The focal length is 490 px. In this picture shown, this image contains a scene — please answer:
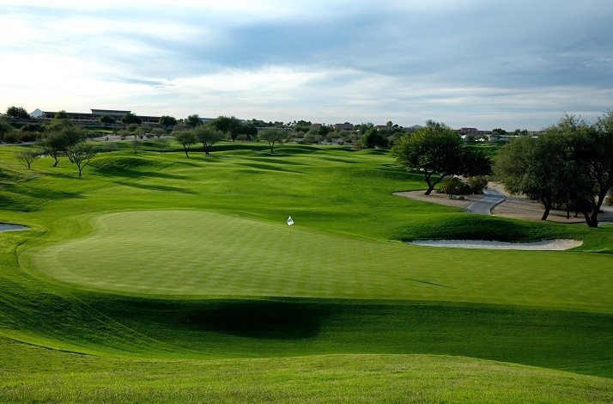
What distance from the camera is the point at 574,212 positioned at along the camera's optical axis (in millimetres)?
59906

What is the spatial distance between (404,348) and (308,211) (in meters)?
33.6

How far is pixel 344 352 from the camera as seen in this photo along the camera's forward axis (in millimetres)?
15719

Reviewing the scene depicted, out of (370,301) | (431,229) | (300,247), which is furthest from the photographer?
(431,229)

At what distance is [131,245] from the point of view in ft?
85.0

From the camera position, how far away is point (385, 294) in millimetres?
19656

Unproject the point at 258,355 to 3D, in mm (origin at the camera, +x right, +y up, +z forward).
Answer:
(-1479, -4758, 15297)

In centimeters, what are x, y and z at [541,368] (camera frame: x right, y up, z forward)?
(682, -483, 1431)

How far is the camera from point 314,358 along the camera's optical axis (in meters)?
13.9

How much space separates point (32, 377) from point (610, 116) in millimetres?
51067

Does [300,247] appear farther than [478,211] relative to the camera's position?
No

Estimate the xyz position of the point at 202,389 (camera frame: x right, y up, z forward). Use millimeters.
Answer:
(-2137, -3843, 10094)

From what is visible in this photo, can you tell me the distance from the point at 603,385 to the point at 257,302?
1103 centimetres

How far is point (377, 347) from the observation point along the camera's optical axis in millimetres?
16219

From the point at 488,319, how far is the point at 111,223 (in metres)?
27.2

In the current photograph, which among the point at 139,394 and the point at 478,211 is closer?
the point at 139,394

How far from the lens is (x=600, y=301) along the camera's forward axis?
65.5ft

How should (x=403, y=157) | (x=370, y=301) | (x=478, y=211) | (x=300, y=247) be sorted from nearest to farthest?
1. (x=370, y=301)
2. (x=300, y=247)
3. (x=478, y=211)
4. (x=403, y=157)

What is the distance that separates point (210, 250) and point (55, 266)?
7259 mm

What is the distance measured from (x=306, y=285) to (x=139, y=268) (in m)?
7.40

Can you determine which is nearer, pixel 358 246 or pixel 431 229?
pixel 358 246

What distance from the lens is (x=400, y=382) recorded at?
1093cm

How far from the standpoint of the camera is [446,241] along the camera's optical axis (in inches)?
1452
